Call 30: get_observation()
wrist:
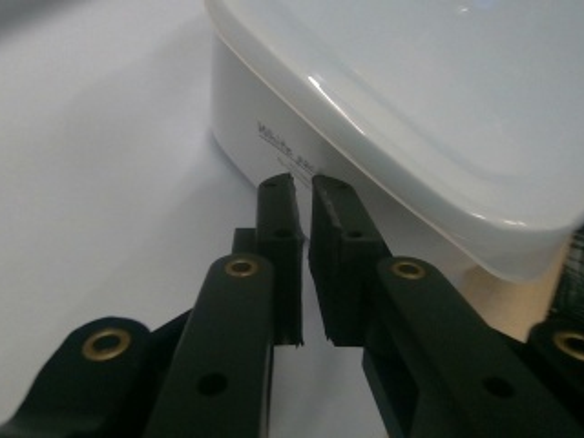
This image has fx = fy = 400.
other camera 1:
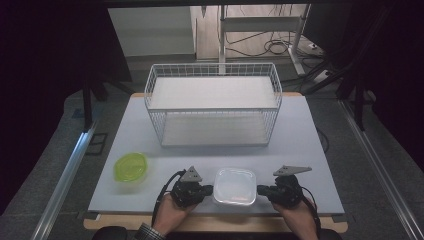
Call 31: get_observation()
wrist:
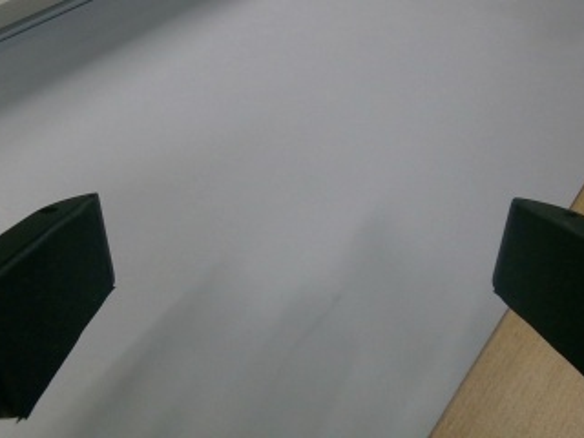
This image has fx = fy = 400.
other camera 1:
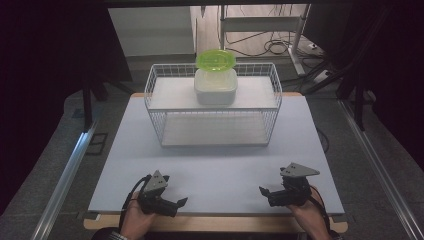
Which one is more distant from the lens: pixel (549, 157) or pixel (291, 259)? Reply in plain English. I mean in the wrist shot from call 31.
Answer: Pixel (549, 157), I'd say.
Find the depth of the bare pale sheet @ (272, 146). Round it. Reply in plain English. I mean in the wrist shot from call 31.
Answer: About 7 inches from the camera.
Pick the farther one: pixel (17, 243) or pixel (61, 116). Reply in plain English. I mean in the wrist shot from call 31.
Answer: Pixel (61, 116) sits farther back.
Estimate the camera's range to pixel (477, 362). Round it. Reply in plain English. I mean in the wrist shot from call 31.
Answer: 5 inches or so.
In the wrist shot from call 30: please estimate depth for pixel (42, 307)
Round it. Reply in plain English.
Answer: That's 4 inches.
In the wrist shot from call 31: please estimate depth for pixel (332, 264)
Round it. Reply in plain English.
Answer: It's about 6 inches away.
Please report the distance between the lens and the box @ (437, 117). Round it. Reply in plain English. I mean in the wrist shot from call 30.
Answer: Its depth is about 4 inches.
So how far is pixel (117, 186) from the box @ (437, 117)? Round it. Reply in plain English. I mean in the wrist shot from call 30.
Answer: 4 inches or so.
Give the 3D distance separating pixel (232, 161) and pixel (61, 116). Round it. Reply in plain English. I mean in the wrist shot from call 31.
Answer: Roughly 3 inches.
